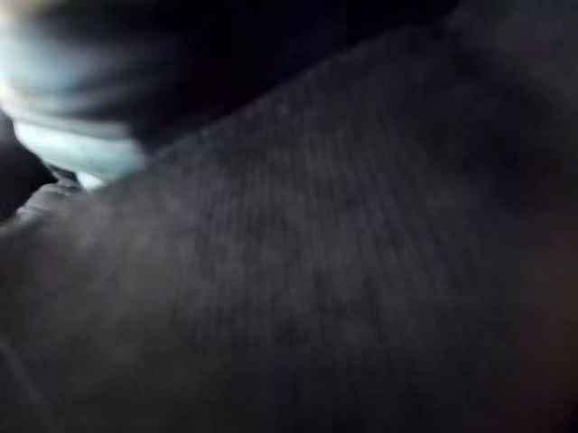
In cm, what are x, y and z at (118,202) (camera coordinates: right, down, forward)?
(-6.2, -1.1, 11.2)

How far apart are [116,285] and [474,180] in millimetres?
122

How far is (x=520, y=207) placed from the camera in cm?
9.0

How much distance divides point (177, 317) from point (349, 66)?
0.096 m

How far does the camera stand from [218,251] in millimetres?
92

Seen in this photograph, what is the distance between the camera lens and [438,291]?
0.084m

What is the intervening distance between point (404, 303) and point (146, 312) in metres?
0.074

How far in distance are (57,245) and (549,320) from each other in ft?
0.429

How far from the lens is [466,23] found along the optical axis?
100mm

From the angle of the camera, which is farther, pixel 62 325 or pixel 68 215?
pixel 68 215

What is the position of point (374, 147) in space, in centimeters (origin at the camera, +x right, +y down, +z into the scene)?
(3.7, -3.1, 10.6)

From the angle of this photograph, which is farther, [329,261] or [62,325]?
[329,261]

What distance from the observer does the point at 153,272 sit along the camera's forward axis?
89 mm

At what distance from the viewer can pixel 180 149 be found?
9.6 cm

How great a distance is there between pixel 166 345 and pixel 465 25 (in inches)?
5.52

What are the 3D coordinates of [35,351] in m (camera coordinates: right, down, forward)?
(-0.053, 0.027, 0.062)

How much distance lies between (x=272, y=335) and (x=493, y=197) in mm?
85

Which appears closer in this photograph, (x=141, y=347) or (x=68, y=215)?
(x=141, y=347)

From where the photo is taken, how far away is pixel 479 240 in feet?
0.285

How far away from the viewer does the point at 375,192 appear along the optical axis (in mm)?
101

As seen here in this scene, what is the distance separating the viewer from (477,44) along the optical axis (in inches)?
4.02
